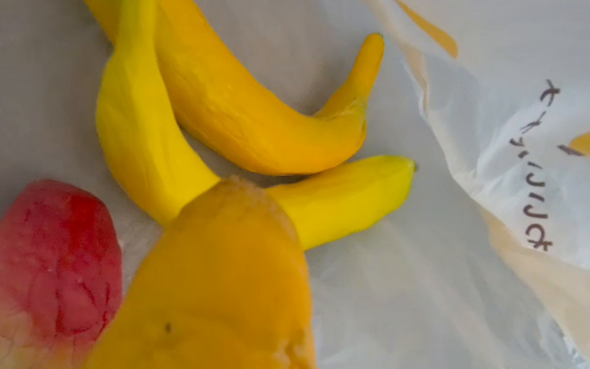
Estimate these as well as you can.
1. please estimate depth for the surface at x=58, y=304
10.3 cm.
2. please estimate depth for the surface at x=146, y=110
13.2 cm.
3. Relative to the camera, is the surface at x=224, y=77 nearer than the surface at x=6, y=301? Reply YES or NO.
NO.
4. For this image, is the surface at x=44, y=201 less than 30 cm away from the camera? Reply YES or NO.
YES.
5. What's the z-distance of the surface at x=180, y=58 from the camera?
14.8 cm.
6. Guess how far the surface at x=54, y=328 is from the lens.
10.1 cm.
